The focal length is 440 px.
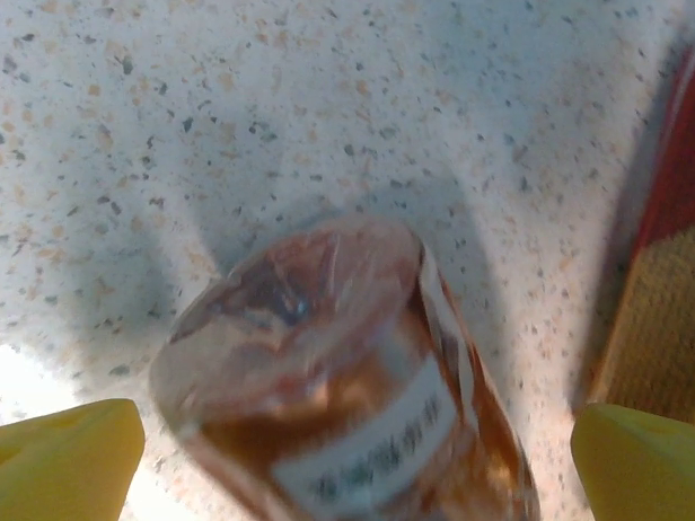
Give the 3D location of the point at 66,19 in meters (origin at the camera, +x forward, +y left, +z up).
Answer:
(0.092, 0.059, 0.051)

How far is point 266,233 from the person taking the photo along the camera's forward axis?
0.113 metres

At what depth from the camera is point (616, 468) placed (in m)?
0.077

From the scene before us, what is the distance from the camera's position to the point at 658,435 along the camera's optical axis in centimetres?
7.2

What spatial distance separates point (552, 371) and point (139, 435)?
12.9 cm

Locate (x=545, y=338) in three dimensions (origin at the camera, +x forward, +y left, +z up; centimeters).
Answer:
(14.7, -6.7, -2.6)

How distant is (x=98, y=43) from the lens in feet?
0.311

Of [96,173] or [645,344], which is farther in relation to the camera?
[645,344]

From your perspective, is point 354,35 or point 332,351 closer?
point 332,351

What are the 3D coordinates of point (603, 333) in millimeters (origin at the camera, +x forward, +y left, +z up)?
(154, -91, -26)

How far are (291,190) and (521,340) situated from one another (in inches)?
3.55

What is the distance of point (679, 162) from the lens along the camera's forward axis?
12.3cm

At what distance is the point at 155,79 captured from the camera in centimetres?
9.9

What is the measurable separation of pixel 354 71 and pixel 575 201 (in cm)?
8.1

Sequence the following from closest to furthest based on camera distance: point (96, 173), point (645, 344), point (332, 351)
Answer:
point (332, 351) < point (96, 173) < point (645, 344)

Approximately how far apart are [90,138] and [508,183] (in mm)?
110

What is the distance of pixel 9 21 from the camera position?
0.090 metres

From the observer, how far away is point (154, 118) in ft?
0.331

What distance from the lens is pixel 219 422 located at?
0.199ft

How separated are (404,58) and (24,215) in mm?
98

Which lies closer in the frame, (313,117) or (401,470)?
(401,470)

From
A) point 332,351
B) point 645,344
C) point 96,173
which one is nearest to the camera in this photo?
point 332,351
